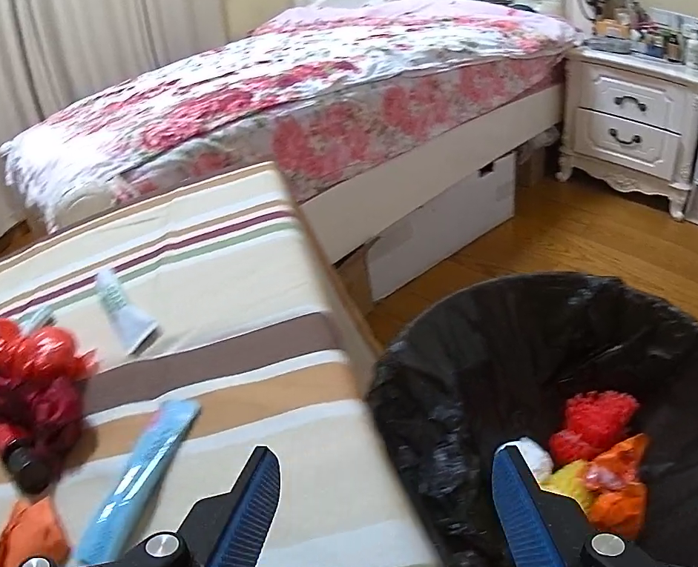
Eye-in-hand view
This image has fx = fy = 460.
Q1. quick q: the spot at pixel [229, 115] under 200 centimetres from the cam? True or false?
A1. True.

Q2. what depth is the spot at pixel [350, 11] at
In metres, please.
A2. Approximately 1.895 metres.

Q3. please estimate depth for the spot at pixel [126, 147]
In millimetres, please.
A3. Approximately 622 millimetres.

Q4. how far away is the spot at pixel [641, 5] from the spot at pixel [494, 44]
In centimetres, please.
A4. Approximately 95.7 centimetres.

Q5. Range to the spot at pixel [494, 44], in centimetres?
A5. Approximately 112.5 centimetres.

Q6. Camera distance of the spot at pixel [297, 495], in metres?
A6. Approximately 0.151 metres.

